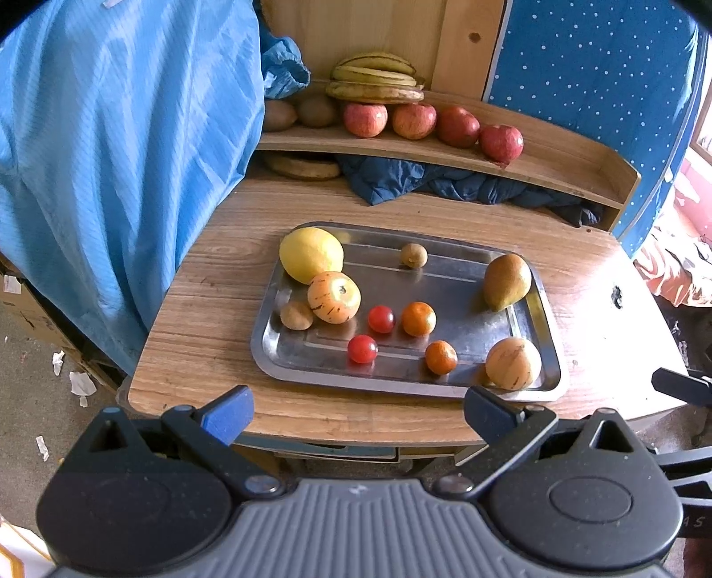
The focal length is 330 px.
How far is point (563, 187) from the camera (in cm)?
44.2
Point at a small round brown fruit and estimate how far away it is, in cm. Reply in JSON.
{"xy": [414, 255], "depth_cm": 35.5}
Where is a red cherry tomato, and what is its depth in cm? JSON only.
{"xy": [362, 348], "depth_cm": 27.6}
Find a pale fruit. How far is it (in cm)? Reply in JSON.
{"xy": [310, 251], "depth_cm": 29.9}
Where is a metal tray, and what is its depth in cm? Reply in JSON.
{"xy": [312, 356], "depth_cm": 28.7}
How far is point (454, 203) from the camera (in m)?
0.47
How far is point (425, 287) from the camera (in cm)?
35.5
